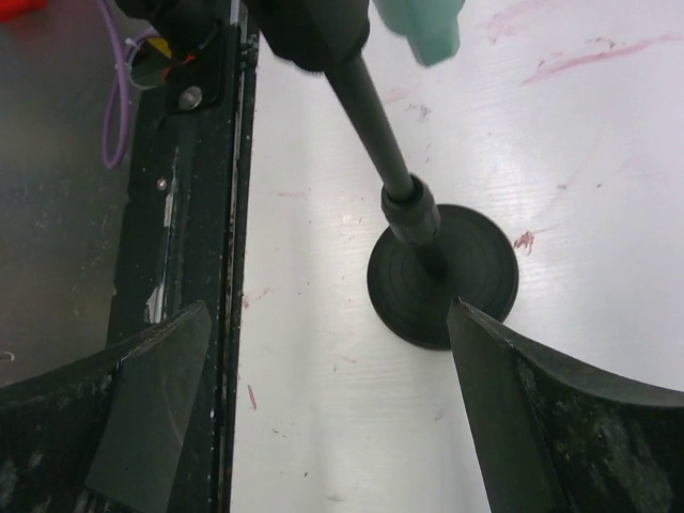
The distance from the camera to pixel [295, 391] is 0.33 meters.
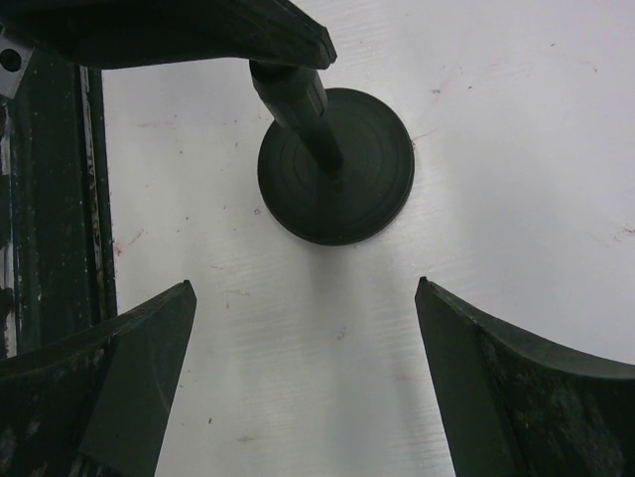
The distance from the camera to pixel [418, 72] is 0.29 meters.
